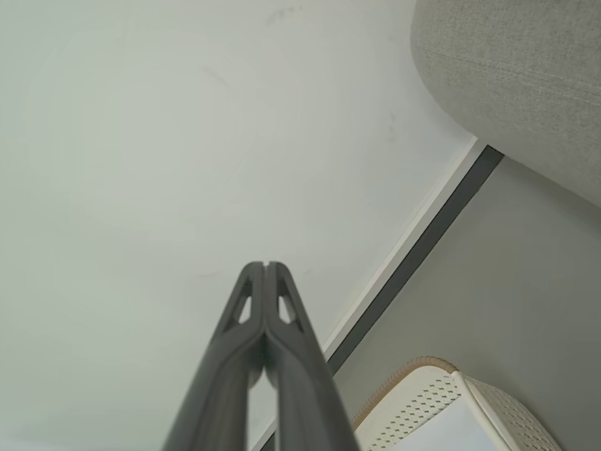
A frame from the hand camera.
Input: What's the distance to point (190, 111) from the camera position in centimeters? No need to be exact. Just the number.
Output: 54
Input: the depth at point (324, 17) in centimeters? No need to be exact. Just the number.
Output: 52
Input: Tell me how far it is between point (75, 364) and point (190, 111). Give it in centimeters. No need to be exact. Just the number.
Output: 57
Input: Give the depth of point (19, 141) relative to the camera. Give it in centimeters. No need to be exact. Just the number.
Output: 51
